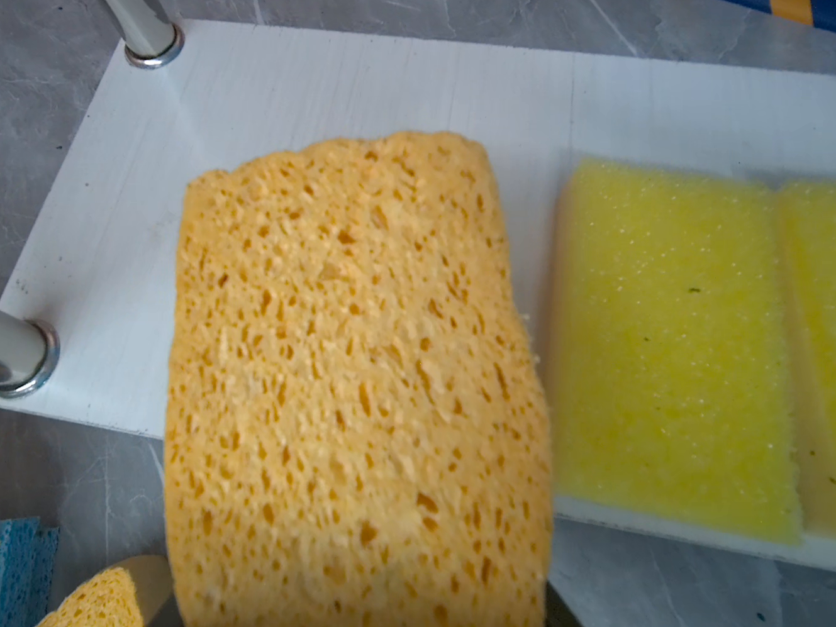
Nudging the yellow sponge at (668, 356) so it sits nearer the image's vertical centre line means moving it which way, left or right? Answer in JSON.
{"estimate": "left"}
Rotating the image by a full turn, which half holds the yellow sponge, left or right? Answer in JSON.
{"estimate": "right"}
